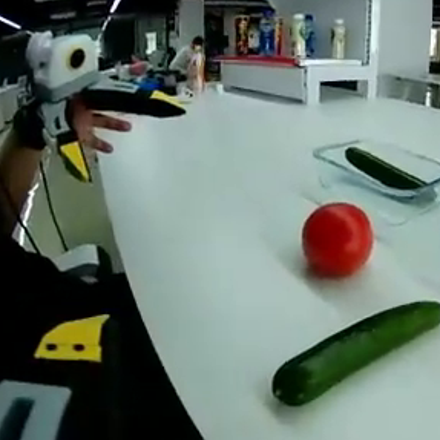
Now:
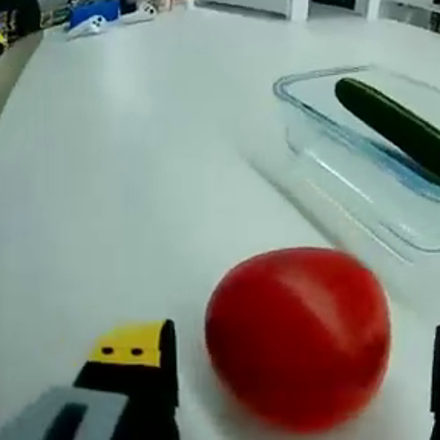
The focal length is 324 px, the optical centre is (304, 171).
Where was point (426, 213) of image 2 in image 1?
[395, 210]
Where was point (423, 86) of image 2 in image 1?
[394, 147]
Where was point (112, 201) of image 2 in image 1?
[227, 210]
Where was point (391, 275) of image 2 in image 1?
[376, 232]
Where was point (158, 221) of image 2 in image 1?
[258, 217]
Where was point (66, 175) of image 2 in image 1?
[188, 200]
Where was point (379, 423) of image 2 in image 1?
[373, 278]
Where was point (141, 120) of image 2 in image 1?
[226, 173]
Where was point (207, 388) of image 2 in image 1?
[298, 269]
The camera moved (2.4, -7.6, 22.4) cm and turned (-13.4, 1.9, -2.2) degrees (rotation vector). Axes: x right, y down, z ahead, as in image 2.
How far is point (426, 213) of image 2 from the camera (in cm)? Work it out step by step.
Match in image 1: (395, 210)
Lens distortion: too large to triangulate
Depth by eye ≈ 22.5 cm
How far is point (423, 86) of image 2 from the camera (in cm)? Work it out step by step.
Match in image 1: (394, 147)
Lens distortion: too large to triangulate
Depth by eye ≈ 28.8 cm
